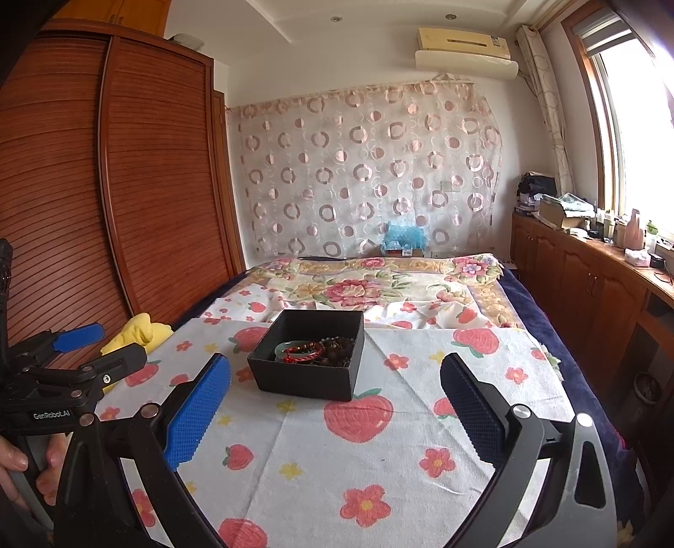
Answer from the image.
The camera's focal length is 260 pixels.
Input: Point to the bed. It may not be in the frame, in which case answer 'null'.
Output: [379, 286]
Input: Find the distance between the strawberry-print cloth @ [370, 455] and the camera. It may not be in the frame, in which case answer 'null'.
Output: About 21.9 cm
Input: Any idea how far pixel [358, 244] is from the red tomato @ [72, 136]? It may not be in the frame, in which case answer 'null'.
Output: null
Input: Which has the larger depth value, pixel [467, 320] or pixel [224, 275]?
Output: Pixel [224, 275]
Input: Let me know the depth of the open black box. It may not be in the frame, in which case answer 'null'.
Output: About 28.8 cm
